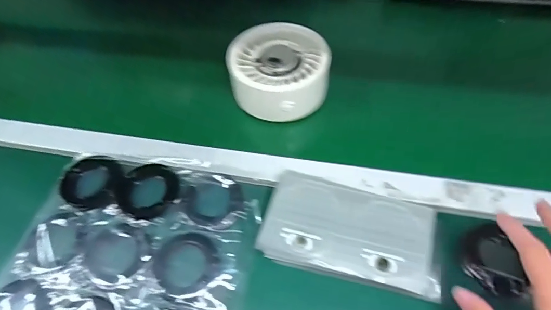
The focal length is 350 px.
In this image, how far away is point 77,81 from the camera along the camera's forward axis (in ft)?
2.755

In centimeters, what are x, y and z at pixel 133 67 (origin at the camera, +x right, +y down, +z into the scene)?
(-37.7, -23.3, 92.1)

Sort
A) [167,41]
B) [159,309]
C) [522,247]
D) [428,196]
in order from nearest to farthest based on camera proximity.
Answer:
[522,247]
[159,309]
[428,196]
[167,41]

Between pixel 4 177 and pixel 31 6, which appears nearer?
pixel 4 177

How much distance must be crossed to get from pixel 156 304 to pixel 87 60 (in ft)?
2.290

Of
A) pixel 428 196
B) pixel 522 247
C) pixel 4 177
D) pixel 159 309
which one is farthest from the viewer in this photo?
pixel 4 177

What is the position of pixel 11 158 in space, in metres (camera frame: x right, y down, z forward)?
(-0.424, 0.006, 0.556)

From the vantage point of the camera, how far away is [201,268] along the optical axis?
1.269ft

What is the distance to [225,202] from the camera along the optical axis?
0.441 metres

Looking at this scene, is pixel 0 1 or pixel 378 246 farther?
pixel 0 1

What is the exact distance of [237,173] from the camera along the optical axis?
0.451 m

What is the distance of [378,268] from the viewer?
14.27 inches

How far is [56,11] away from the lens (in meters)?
1.057

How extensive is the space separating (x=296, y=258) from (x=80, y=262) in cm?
25.1

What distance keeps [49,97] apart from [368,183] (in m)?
0.755

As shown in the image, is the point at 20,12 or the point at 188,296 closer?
the point at 188,296

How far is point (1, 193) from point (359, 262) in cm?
56.1

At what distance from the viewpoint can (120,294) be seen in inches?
14.86

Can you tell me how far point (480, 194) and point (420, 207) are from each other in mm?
90

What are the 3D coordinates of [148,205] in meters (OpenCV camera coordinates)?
(-0.158, 0.063, 0.433)

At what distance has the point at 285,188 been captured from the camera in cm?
40.9

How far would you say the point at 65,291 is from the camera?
380 mm

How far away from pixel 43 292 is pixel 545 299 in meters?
0.478
